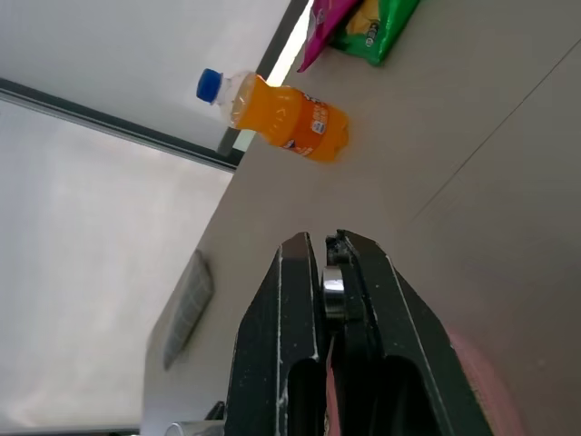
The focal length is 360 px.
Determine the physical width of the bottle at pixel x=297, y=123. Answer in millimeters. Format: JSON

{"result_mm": 52}

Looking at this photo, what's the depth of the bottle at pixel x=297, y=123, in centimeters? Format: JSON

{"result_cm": 36.0}

